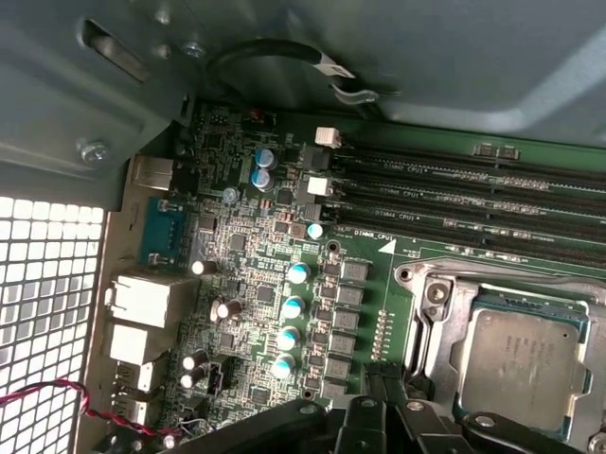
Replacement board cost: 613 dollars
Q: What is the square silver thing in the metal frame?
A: It is a computer processor.
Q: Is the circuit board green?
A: Yes, it's green.
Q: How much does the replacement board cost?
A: The replacement board costs 613 dollars.
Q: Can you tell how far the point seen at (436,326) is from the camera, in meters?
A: 0.150
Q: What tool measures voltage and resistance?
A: A multimeter.
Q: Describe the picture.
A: A black gripper reaches into an open computer case, over a green circuit board with memory slots and a processor in a metal frame.
